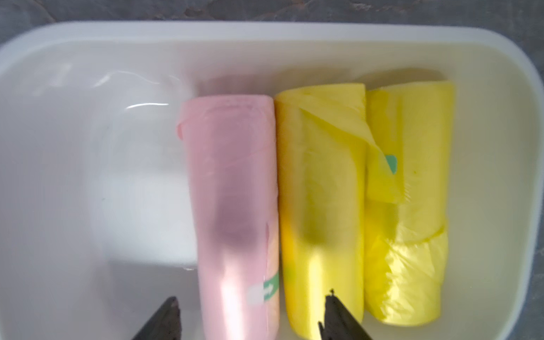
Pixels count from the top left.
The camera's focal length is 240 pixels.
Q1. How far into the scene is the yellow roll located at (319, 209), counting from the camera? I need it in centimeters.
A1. about 12.0 centimeters

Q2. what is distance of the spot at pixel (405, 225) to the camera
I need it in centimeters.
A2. about 13.4 centimeters

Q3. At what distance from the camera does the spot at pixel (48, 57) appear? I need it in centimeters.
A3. about 7.9 centimeters

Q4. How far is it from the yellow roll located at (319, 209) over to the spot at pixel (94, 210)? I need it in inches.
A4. about 5.2 inches

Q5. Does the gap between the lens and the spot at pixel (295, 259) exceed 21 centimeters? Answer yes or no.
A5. no

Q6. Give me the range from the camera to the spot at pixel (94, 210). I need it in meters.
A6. about 0.134 meters

